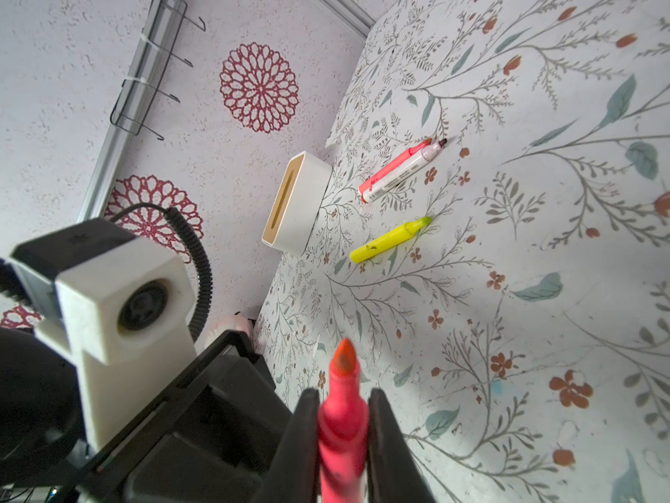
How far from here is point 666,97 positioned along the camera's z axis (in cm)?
13.5

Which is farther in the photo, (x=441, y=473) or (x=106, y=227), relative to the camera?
(x=441, y=473)

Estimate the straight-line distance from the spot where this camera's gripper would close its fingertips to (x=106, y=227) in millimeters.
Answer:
107

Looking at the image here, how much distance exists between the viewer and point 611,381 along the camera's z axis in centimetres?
12.5

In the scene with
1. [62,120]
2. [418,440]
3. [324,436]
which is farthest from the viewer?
[62,120]

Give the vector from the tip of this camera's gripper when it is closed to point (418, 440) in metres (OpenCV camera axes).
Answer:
(0.058, 0.079, 0.107)

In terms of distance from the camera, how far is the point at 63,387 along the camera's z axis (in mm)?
162

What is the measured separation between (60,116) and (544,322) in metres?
0.763

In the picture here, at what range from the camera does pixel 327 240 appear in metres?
0.453

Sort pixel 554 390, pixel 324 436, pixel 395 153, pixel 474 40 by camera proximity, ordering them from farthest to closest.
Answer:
pixel 395 153 > pixel 474 40 > pixel 554 390 > pixel 324 436

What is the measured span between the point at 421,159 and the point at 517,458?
23.3 centimetres

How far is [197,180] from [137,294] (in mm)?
598

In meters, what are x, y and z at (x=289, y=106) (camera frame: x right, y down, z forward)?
(-0.104, -0.320, 0.655)

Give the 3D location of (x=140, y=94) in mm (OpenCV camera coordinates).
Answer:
(-362, -274, 530)

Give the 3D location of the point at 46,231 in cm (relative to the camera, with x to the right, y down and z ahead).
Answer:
(-54.8, -3.7, 55.3)

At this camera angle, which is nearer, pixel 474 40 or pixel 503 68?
pixel 503 68

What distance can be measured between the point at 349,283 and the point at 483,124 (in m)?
0.212

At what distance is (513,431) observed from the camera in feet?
0.502

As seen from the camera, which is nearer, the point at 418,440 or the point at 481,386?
the point at 481,386

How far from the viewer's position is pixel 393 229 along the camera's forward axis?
0.308 meters

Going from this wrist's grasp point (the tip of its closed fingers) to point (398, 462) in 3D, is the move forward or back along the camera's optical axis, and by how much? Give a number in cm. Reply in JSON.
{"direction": "back", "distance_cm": 3.1}

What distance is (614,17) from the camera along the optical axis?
0.168 meters

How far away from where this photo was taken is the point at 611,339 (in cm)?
12.9

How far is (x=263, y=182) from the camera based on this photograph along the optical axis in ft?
2.215

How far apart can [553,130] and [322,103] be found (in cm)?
58.8

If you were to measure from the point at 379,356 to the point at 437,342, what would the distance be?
7.0cm

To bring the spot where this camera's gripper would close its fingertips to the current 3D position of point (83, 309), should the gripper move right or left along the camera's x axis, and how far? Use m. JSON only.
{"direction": "left", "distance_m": 0.078}
